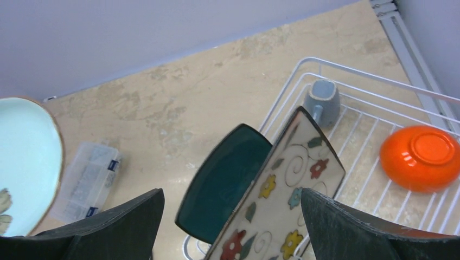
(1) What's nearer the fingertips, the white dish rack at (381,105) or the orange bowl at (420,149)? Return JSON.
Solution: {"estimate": "orange bowl"}
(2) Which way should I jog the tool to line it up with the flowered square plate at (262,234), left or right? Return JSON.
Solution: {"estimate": "right"}
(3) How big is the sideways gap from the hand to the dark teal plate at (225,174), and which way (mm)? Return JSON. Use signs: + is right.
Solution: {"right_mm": -8}
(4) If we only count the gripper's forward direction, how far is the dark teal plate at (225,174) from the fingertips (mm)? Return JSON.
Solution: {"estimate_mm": 131}
